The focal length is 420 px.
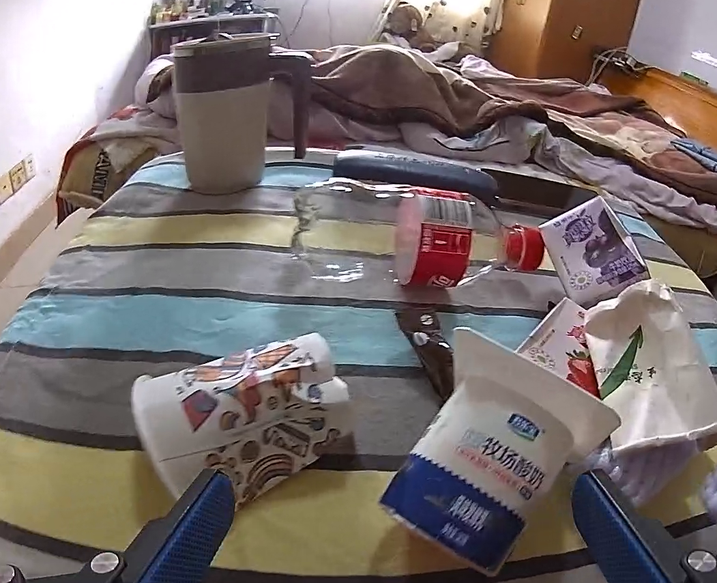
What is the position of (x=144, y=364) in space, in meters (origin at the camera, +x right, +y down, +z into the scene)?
(-0.108, 0.032, 0.189)

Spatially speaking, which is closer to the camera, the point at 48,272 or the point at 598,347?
the point at 598,347

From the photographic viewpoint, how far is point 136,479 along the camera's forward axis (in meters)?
0.140

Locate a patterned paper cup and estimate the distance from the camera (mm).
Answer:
(243,414), 137 mm

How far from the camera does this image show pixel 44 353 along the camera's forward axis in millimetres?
186

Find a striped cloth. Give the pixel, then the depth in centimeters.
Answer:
[69,311], 21.4 centimeters

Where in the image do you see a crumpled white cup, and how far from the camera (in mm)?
(656, 373), 137 mm

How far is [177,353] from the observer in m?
0.197

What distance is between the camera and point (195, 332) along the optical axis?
21.0 centimetres

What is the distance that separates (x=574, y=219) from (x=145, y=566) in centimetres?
27.2

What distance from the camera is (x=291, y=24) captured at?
7.775 feet

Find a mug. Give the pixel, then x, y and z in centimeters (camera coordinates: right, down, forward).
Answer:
(223,110), at (-11.0, -14.7, 30.4)

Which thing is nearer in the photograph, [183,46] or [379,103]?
[183,46]

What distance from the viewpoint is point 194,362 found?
193 mm

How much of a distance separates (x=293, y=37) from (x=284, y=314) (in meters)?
2.812

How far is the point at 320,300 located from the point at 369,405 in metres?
0.077

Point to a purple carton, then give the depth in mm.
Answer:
(598, 250), 218 mm

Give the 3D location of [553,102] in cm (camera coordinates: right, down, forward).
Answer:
(78.3, -82.9, 150.7)

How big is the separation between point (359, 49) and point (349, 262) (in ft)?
2.918

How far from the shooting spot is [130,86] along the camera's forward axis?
187.6 cm

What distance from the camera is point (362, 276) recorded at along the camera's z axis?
26.3 centimetres

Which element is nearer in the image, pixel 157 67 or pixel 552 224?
pixel 552 224

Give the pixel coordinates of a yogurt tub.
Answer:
[492, 454]
